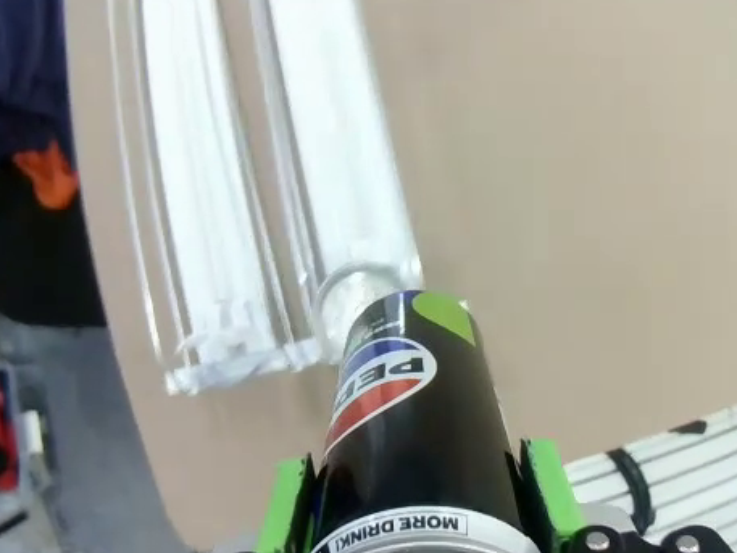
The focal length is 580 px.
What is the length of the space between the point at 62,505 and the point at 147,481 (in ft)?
1.046

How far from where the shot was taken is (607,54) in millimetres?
441

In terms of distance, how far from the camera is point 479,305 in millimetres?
448

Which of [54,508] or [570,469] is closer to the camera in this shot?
[570,469]

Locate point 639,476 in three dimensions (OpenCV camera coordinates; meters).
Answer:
(0.296, 0.216, 0.563)

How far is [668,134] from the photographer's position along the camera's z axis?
43.7 centimetres

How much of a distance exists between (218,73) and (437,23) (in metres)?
0.186

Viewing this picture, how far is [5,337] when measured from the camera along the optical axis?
4.790 ft

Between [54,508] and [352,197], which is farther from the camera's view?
[54,508]

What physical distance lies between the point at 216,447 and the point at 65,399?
4.017 ft

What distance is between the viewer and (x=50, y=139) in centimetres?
94.7

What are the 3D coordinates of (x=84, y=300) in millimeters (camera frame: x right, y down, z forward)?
(-531, 38, 1004)

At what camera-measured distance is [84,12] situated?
47.5 centimetres

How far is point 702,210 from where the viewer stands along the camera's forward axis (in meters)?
0.435

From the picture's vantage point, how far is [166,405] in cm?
46.4

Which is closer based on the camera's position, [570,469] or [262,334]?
[262,334]

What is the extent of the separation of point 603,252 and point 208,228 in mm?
318

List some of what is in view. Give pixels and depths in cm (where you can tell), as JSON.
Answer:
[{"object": "dark can", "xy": [410, 416]}, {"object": "dispenser", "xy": [218, 191], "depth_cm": 45.7}]
